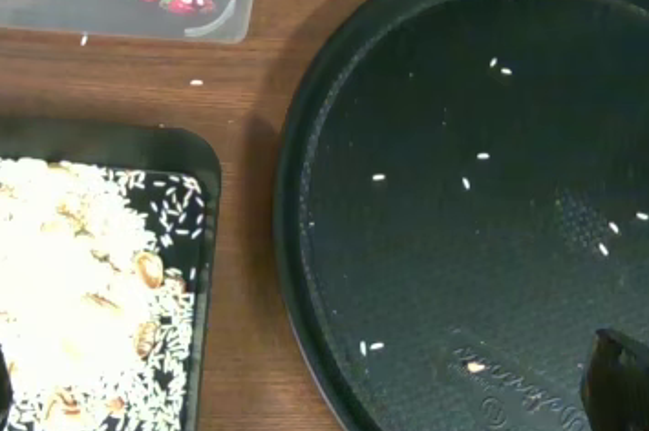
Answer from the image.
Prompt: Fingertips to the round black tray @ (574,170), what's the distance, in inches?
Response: Approximately 12.1 inches.

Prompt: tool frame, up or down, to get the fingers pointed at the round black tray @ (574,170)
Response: Down.

